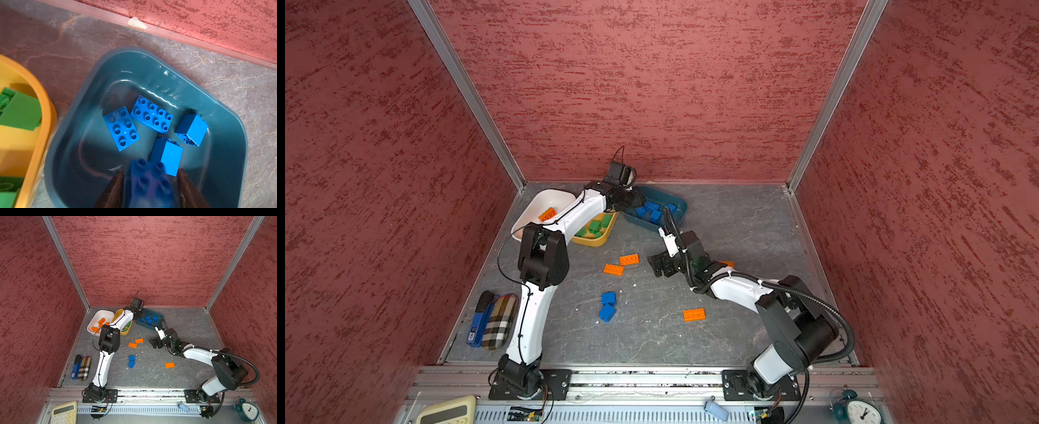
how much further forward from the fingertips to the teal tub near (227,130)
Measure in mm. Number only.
109
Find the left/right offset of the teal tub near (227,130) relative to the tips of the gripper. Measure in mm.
136 to the right
